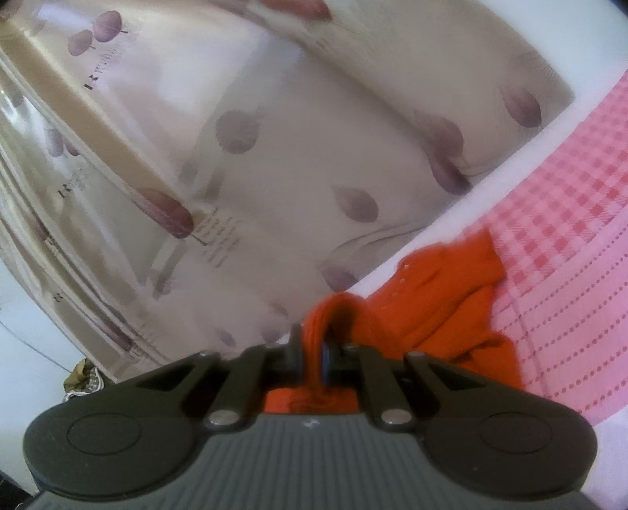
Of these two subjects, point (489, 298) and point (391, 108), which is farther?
point (391, 108)

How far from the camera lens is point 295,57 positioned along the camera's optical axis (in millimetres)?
345

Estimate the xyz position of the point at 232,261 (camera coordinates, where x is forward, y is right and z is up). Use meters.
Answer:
(0.558, -0.161, 0.007)

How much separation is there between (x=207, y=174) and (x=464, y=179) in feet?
1.40

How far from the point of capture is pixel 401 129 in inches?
14.61

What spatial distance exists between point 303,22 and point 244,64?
127 mm

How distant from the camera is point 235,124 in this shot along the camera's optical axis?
42.4 centimetres

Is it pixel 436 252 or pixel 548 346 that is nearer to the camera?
pixel 548 346

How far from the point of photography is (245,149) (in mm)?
445

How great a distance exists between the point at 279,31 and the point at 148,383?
44.7 cm

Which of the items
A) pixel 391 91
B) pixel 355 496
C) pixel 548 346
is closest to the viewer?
pixel 355 496

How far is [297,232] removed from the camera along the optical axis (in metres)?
0.51

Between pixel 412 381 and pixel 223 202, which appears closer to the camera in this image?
pixel 412 381

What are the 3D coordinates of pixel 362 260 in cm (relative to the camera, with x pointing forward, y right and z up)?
(51.1, 8.3, 0.9)

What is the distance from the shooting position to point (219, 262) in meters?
0.52

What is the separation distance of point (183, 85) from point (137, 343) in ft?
2.35

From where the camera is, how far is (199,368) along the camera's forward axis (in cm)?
7.5

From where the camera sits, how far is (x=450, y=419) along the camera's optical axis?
0.171 ft

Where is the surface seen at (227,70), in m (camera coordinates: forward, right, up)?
(0.373, -0.138, 0.306)

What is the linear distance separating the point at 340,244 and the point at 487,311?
1.041ft

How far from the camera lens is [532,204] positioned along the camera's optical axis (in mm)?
245

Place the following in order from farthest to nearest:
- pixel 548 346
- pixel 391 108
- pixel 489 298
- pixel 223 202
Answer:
pixel 223 202 > pixel 391 108 > pixel 489 298 > pixel 548 346

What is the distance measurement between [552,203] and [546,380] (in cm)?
18.4
